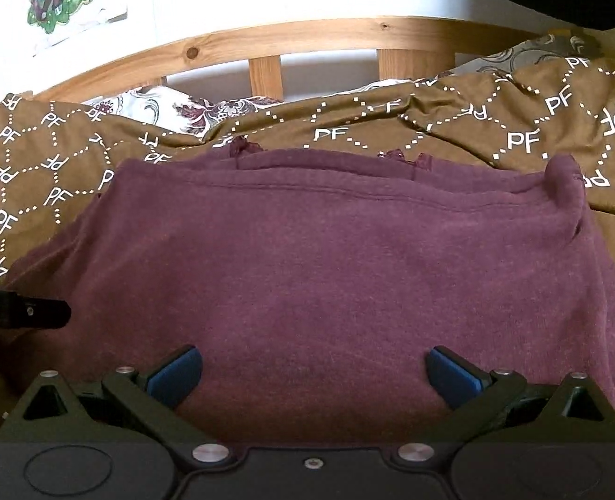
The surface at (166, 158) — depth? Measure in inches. 14.5 in
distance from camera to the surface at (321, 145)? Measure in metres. 0.316 m
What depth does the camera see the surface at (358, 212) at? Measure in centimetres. 23.0 cm
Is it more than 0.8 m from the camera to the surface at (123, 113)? no
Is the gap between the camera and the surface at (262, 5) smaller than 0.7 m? yes
